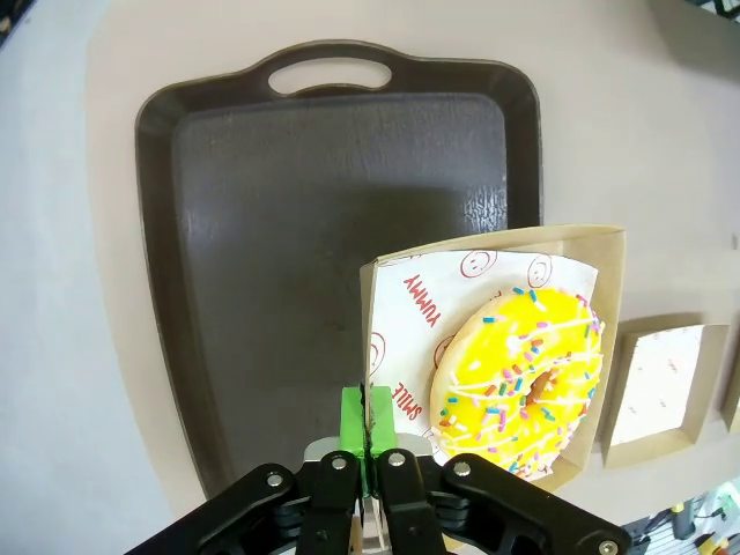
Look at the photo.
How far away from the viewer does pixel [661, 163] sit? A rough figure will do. Close to 29 cm.
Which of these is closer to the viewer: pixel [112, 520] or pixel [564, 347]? Closer: pixel [564, 347]
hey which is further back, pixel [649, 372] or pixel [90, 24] Pixel [649, 372] is further.
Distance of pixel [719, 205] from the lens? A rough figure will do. Depth: 30 cm.
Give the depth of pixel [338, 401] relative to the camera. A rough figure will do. Depth: 34 cm.
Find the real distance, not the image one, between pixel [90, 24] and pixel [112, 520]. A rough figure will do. About 54 cm, straight-line.
